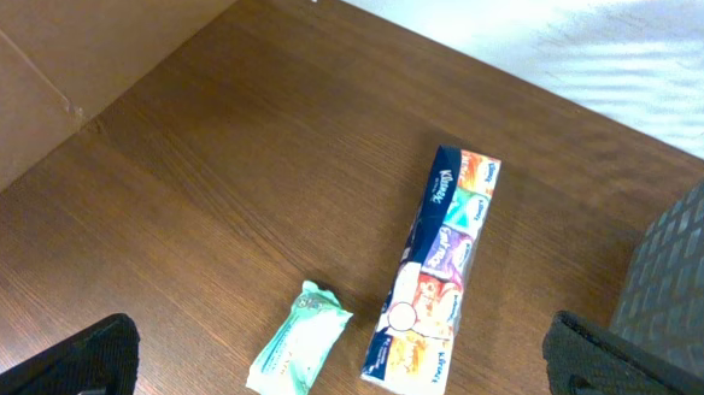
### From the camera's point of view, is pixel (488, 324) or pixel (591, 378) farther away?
pixel (488, 324)

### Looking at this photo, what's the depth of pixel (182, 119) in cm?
~55.7 cm

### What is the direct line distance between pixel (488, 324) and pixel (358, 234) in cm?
~17.5 cm

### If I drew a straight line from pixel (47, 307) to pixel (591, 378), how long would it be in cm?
~53.8 cm

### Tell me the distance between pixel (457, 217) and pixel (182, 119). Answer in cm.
~40.3 cm

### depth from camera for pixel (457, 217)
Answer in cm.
~40.8 cm

